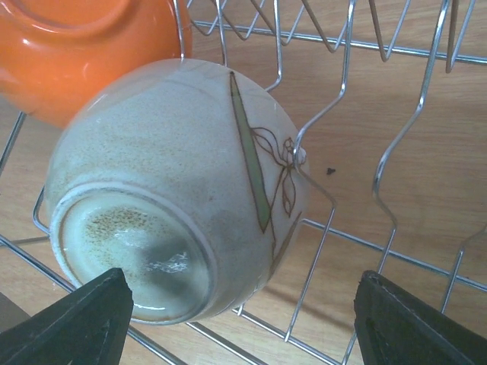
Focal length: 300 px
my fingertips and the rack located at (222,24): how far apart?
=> 21.8 centimetres away.
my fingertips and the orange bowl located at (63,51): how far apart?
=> 12.1 centimetres away.
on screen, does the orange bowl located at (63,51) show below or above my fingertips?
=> The orange bowl located at (63,51) appears above the fingertips in the shot.
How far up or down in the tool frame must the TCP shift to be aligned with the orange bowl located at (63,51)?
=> You'd move 6.7 centimetres up.
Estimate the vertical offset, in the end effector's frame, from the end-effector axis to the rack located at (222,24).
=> Shift 8.1 centimetres up.
